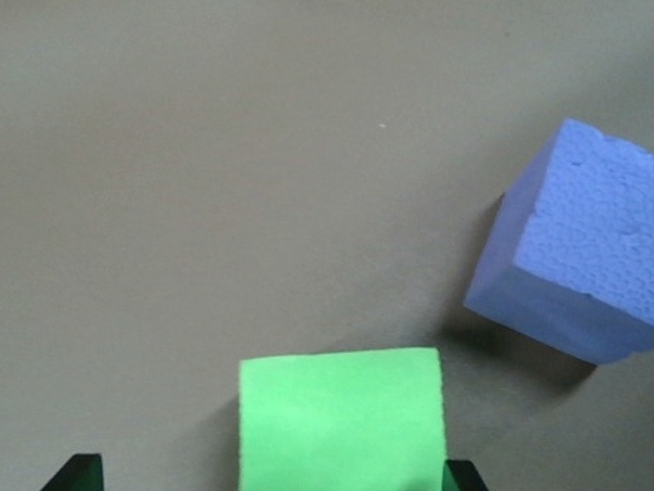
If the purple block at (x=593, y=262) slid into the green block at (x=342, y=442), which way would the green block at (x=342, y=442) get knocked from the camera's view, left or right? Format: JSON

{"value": "left"}

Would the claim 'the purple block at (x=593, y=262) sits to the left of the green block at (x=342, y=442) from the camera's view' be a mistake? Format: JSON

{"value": "yes"}

